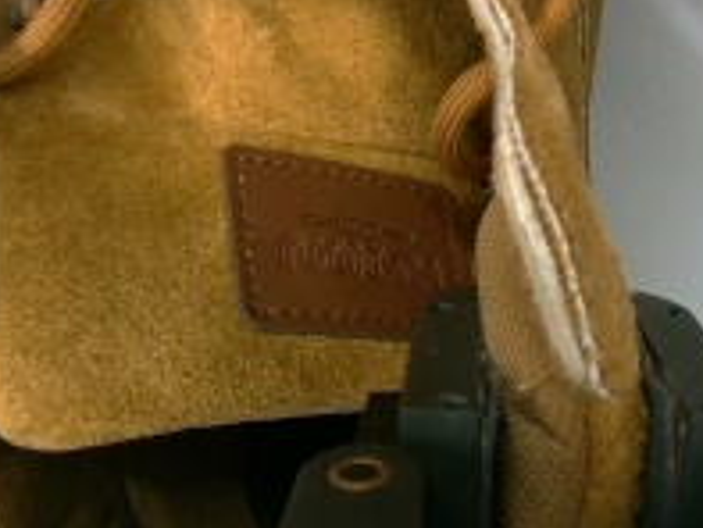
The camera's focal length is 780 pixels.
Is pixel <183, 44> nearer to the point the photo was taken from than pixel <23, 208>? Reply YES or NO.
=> NO
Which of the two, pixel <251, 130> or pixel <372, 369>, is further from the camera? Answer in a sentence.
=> Pixel <251, 130> is further.
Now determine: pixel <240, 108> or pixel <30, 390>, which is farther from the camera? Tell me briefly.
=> Pixel <240, 108>, by depth.
